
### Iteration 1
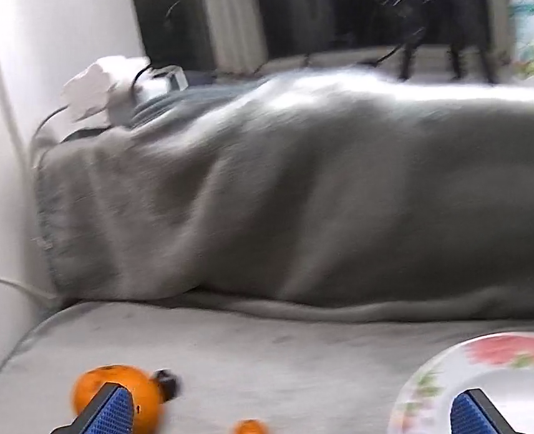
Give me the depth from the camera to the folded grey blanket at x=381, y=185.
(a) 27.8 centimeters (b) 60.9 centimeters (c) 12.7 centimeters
a
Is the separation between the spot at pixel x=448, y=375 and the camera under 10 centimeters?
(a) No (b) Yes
a
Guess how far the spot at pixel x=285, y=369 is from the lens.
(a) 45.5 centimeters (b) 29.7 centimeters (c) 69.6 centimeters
b
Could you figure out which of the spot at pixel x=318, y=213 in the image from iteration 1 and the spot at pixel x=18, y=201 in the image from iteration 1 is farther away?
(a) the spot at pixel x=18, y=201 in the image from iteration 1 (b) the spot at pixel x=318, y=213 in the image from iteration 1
a
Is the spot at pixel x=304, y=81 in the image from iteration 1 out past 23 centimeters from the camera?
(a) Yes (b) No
a

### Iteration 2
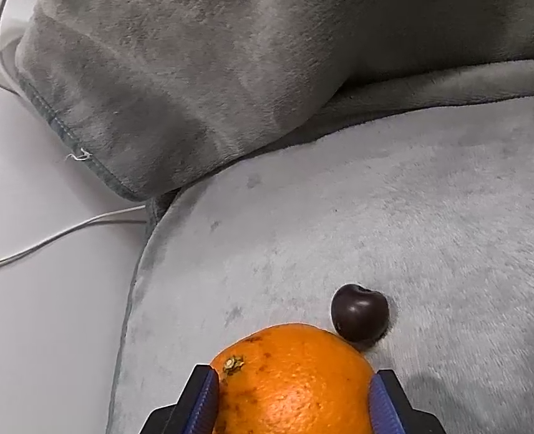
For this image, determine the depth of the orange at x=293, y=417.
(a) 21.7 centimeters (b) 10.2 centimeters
b
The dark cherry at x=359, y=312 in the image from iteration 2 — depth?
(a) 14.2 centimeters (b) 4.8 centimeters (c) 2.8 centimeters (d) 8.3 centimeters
a

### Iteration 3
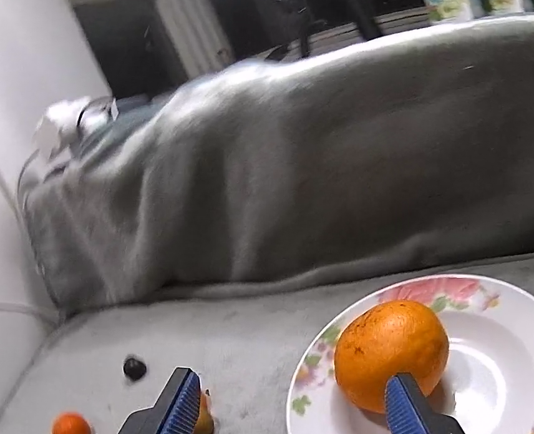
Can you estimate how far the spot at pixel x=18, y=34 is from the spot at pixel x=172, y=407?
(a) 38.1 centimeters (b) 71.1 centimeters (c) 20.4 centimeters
b

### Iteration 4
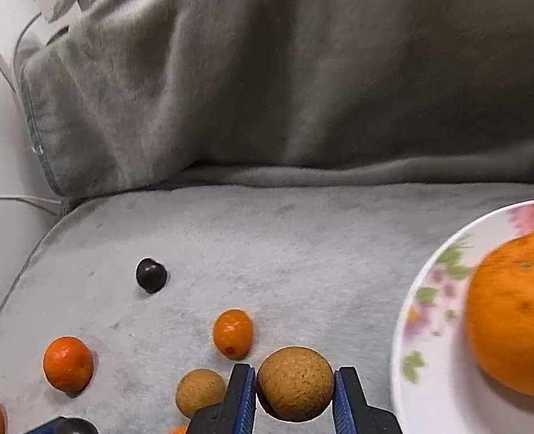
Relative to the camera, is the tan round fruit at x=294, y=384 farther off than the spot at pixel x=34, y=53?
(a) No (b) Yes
a
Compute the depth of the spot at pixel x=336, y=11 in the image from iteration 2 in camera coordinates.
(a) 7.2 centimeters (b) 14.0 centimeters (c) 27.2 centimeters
b
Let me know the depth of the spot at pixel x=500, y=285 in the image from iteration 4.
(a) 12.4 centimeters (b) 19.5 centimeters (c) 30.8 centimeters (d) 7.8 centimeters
a
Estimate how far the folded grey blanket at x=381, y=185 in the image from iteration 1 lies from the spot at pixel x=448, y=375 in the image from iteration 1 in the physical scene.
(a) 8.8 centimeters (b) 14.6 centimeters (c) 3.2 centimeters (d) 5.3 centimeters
b
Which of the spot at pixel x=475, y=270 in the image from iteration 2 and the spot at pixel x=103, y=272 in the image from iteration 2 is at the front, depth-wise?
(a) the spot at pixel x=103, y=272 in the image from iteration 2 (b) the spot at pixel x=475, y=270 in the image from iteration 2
b
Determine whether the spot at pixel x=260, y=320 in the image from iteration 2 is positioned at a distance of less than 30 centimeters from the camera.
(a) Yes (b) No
a
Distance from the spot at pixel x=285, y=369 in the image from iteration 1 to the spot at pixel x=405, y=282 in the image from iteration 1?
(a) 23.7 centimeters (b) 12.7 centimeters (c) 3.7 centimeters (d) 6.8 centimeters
b
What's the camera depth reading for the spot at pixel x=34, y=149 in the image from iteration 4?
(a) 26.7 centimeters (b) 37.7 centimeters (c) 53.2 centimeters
b
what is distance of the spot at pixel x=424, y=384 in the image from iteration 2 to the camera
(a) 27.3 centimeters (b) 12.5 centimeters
b
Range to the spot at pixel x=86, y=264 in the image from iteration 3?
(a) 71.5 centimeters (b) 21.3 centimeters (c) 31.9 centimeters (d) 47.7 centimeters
d
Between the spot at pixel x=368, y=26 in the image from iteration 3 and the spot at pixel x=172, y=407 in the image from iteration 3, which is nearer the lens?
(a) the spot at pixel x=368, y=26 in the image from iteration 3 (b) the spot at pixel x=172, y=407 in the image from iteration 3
b
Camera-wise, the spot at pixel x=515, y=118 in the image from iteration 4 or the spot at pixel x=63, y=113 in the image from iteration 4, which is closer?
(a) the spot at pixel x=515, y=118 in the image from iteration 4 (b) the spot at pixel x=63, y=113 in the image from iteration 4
a
